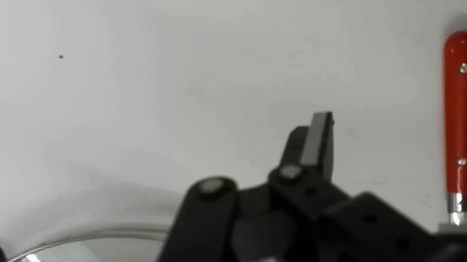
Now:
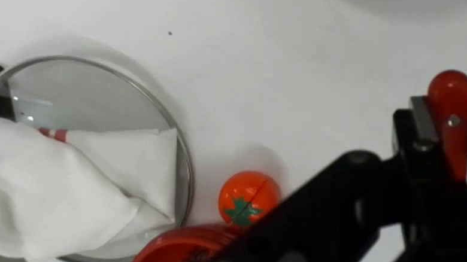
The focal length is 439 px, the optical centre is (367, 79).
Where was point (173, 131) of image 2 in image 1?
out of view
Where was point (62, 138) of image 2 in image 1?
out of view
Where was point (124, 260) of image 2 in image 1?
out of view
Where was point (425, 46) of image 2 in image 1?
out of view
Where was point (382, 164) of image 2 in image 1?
on the gripper
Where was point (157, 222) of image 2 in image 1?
out of view
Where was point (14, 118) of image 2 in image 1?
out of view
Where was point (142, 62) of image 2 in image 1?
hidden
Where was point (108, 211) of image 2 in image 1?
out of view
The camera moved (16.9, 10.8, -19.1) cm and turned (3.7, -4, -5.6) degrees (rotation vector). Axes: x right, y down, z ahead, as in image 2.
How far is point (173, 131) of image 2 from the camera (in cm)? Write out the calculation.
In image 1: out of view, so can't triangulate
Estimated depth ≈ 43.6 cm
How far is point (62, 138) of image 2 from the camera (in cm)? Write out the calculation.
In image 1: out of view, so can't triangulate
Estimated depth ≈ 41.7 cm
